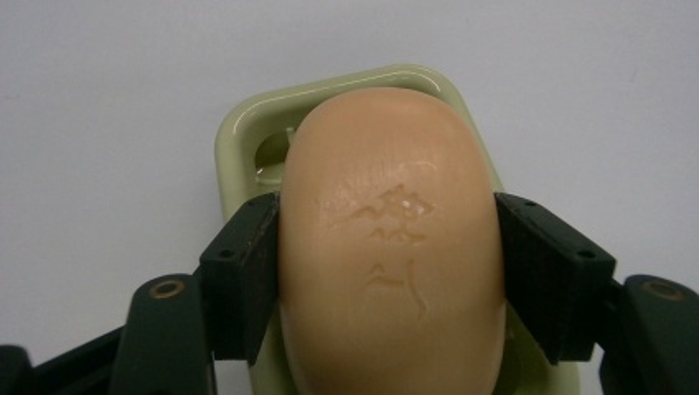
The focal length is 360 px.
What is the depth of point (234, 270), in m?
0.066
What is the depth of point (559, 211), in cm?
14.2
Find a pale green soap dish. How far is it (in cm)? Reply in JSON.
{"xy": [261, 124], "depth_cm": 12.2}
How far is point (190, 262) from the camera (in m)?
0.134
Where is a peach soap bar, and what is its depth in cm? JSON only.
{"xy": [391, 288], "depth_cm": 7.4}
